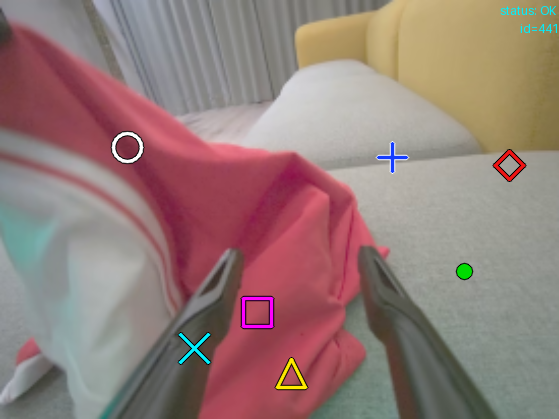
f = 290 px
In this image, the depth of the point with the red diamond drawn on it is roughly 0.34 metres.
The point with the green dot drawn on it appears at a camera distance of 0.20 metres.
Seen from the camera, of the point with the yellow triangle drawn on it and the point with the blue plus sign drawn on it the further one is the point with the blue plus sign drawn on it.
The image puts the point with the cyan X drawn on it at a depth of 0.07 metres.
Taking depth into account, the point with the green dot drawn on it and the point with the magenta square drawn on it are 0.16 metres apart.
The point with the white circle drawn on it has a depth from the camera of 0.14 metres.
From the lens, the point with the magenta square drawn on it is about 0.14 metres away.
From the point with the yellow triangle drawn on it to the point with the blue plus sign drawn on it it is 0.51 metres.
